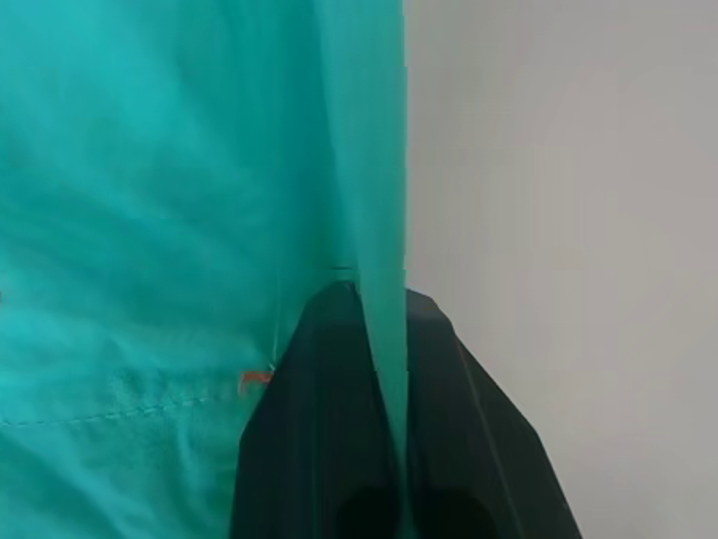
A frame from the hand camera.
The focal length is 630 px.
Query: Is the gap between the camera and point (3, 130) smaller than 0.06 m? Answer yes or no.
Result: no
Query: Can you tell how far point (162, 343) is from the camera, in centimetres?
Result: 10.5
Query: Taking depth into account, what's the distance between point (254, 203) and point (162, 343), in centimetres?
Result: 3.0
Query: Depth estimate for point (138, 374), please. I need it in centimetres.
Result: 10.5
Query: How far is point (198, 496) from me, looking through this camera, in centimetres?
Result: 9.9
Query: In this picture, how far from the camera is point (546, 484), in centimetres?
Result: 6.5
